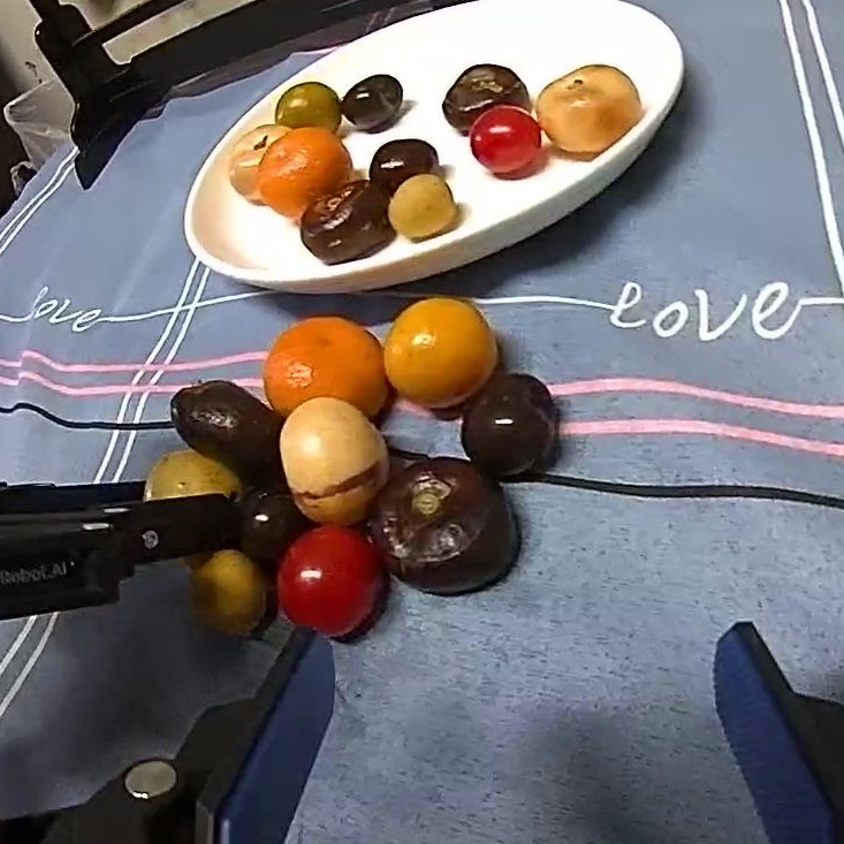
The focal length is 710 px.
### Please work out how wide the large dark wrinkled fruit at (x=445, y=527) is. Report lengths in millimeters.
around 39mm

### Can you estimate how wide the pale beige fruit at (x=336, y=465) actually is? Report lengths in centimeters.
around 3.2cm

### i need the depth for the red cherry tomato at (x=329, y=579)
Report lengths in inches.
around 7.6in

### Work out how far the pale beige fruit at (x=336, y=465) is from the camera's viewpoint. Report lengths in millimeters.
around 199mm

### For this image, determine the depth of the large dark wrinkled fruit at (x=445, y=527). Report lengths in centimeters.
around 19.5cm

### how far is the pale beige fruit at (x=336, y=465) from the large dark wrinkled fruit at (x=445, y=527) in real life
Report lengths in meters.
around 0.037m

